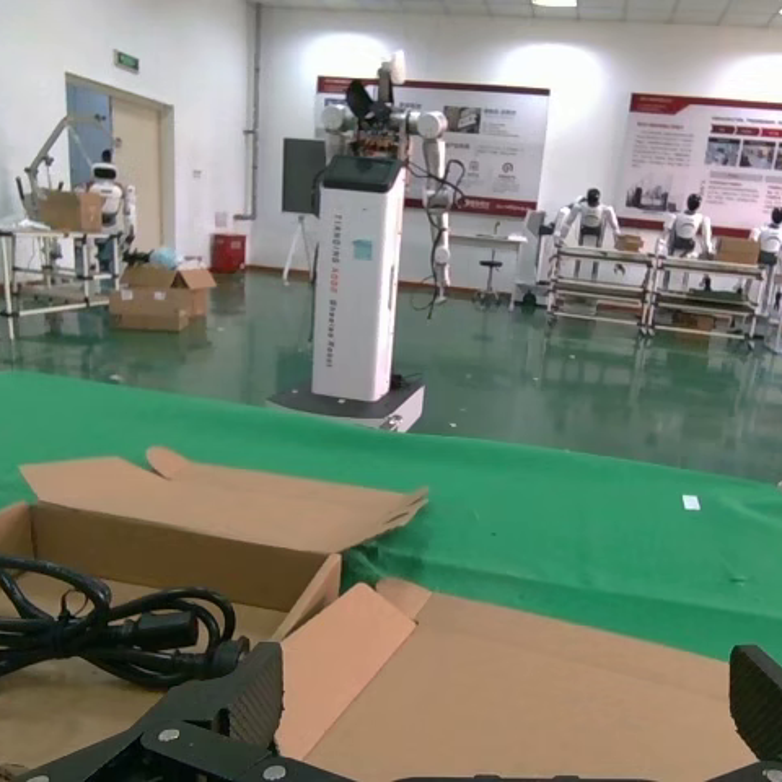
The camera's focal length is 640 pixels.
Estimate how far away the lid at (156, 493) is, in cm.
52.3
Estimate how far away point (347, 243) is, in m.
2.498
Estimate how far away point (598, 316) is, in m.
6.223
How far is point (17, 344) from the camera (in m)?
3.989
